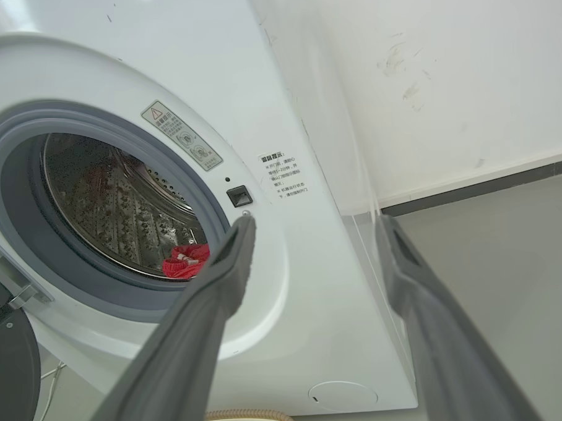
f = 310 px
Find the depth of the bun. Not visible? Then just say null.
null
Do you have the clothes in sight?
Yep
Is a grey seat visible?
Nope
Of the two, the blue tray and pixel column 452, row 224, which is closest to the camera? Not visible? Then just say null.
null
